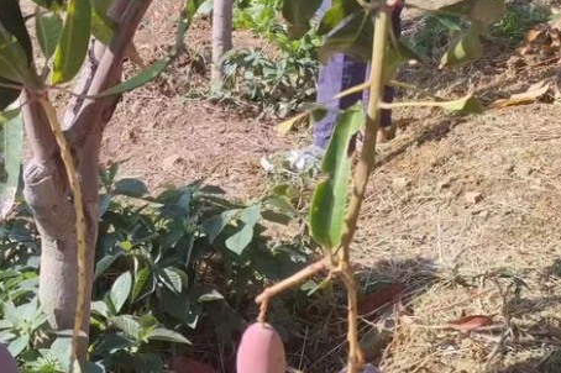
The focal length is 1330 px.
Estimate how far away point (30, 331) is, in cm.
171.1
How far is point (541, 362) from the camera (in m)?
1.997
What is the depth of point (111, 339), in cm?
179.7
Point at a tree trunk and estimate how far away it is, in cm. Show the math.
Pixel: (66, 230)
Edge pixels: (59, 330), (75, 146)
Apparent span = sqrt((75 - 59)**2 + (330 - 146)**2) = 185 px
True span ~ 23.5 cm
Depth = focal length * true span / apparent span = 1330 * 23.5 / 185 = 168.9 cm
